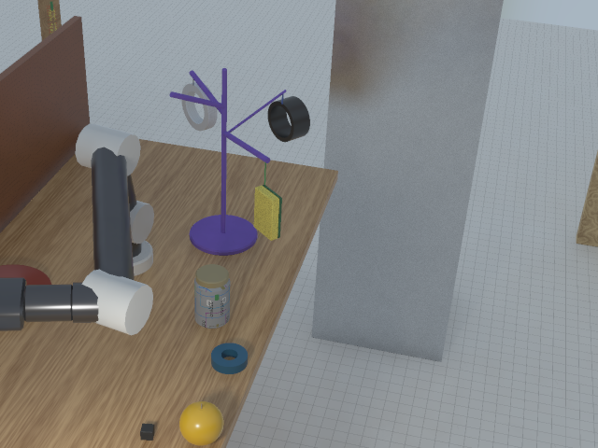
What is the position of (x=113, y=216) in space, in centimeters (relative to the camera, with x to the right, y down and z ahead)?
(-33.7, -1.4, 171.5)

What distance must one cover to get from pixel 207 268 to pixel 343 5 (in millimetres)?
964

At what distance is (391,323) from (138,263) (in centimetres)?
120.3

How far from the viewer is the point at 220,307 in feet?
6.20

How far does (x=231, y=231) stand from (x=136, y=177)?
358 millimetres

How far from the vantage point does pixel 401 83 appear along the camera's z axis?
2593 mm

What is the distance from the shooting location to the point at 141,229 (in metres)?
2.02

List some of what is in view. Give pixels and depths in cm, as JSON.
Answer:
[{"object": "jar", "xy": [211, 296], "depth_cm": 186.7}]

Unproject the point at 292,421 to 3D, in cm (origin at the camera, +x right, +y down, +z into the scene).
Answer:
(-1.8, 58.9, 281.3)

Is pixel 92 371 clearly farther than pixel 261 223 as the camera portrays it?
No

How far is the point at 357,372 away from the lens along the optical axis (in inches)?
118.43

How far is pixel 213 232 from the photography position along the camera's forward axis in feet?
7.18

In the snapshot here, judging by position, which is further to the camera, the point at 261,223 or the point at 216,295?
the point at 261,223

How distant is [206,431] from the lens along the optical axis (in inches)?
63.35

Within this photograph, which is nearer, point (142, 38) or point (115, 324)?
point (115, 324)

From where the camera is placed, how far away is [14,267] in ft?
6.65

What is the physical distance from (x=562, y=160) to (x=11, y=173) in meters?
2.79

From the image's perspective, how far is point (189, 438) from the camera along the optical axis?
1618 millimetres
